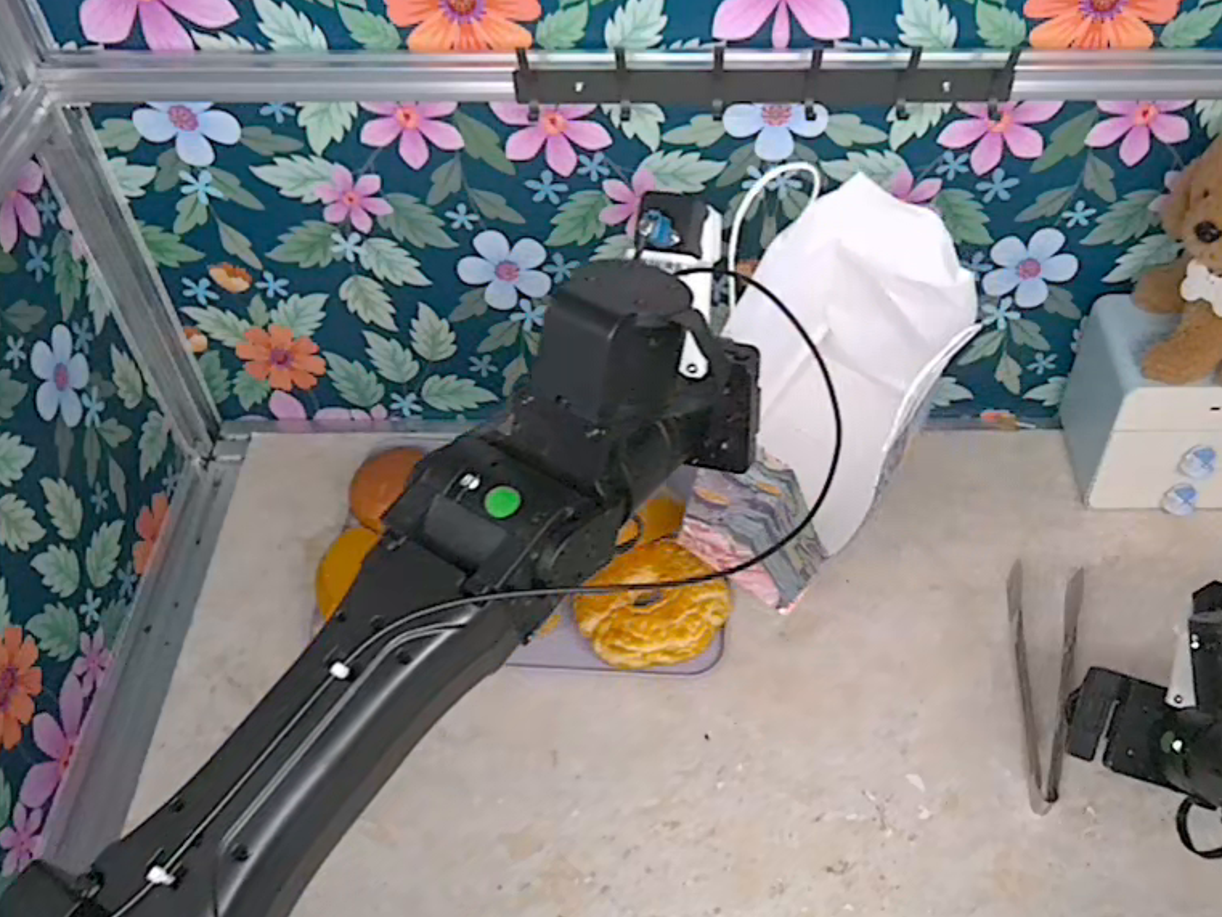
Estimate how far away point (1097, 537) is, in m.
1.135
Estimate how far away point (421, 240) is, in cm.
109.6
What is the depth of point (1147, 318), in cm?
109.7
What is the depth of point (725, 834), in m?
0.947
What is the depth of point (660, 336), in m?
0.518
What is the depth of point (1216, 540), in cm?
113.7
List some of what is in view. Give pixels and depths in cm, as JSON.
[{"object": "white drawer cabinet", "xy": [1139, 442], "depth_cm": 108.5}]
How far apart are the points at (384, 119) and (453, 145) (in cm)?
6.0
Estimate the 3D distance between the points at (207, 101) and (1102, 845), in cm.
95.5
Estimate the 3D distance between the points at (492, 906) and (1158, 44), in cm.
87.1
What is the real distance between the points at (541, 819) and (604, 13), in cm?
64.8
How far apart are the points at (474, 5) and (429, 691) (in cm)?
66.0
